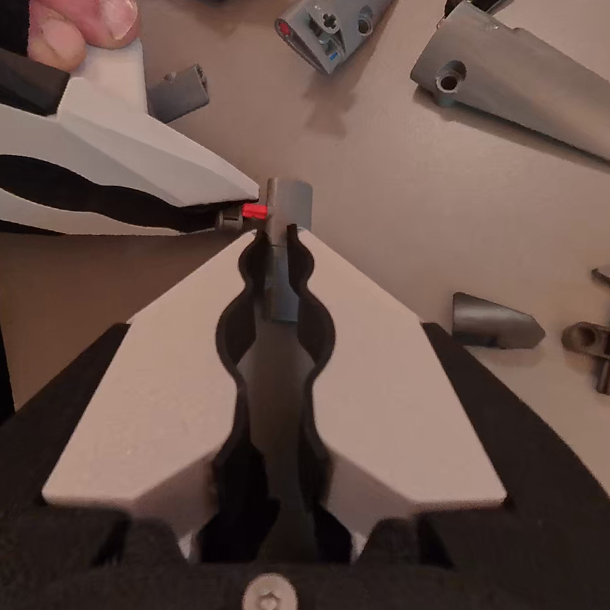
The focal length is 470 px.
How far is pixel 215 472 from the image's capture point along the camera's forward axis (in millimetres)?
70

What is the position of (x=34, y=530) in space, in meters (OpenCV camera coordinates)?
(-0.034, 0.028, 0.059)

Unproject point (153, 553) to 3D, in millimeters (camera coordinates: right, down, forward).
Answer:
(-18, 29, 57)

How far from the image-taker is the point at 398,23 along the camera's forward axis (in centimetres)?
16.0

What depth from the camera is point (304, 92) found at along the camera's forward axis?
0.169 metres

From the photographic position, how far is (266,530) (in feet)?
0.491

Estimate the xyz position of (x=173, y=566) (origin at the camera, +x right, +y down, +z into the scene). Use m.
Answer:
(-0.015, 0.030, 0.055)

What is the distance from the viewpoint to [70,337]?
190 millimetres

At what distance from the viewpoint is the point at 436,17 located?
0.156 meters

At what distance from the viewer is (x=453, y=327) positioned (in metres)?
0.132

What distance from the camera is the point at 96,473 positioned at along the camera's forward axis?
0.217ft

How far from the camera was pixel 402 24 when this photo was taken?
16.0cm
